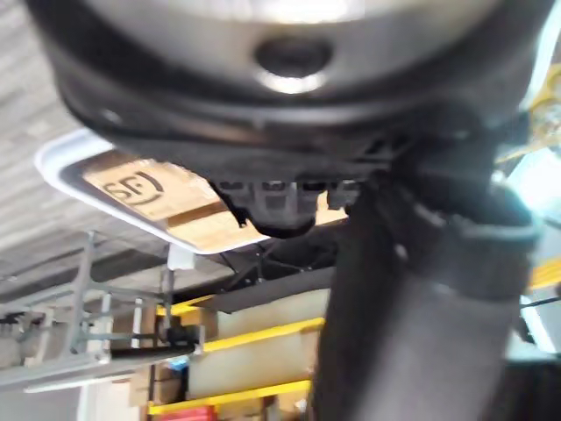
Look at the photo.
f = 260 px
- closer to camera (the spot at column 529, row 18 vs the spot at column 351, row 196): spot at column 529, row 18
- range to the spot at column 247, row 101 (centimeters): 4.6
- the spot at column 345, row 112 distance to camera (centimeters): 4.7
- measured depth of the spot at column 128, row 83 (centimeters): 4.4
